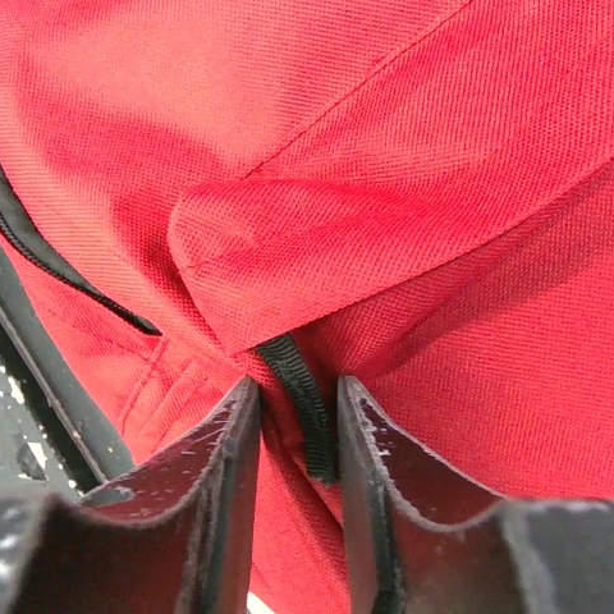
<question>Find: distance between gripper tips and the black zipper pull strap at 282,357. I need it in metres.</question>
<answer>0.020m.</answer>
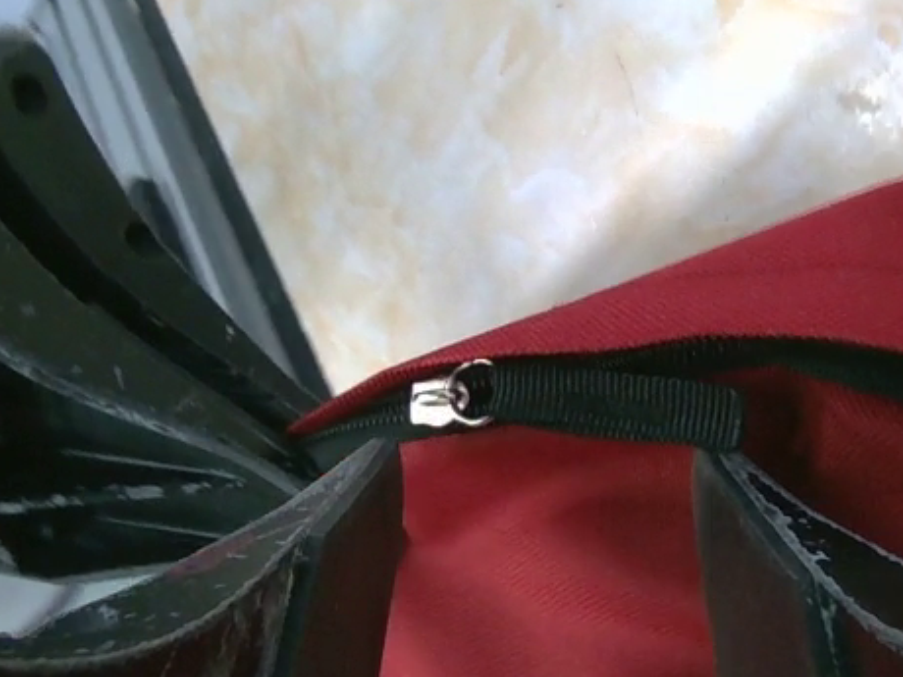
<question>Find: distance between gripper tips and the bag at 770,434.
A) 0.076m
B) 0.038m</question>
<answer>B</answer>
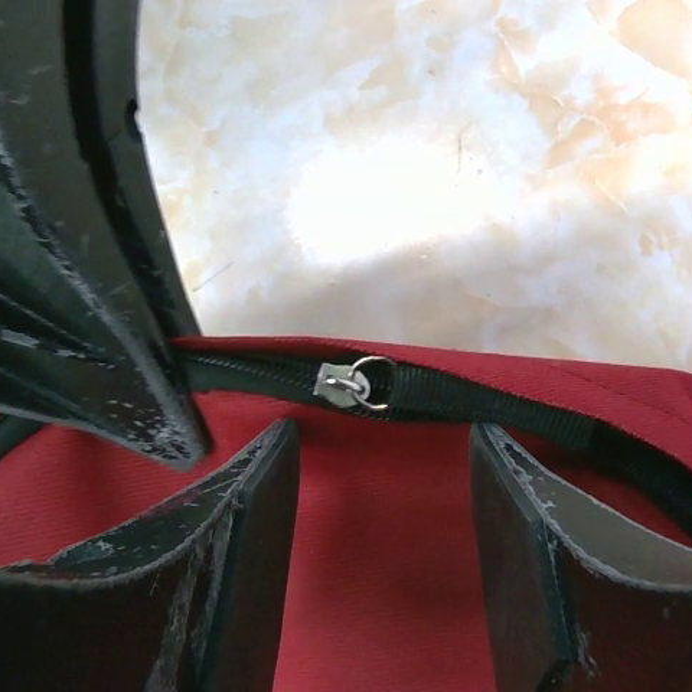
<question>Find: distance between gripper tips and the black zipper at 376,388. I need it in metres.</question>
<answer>0.018m.</answer>
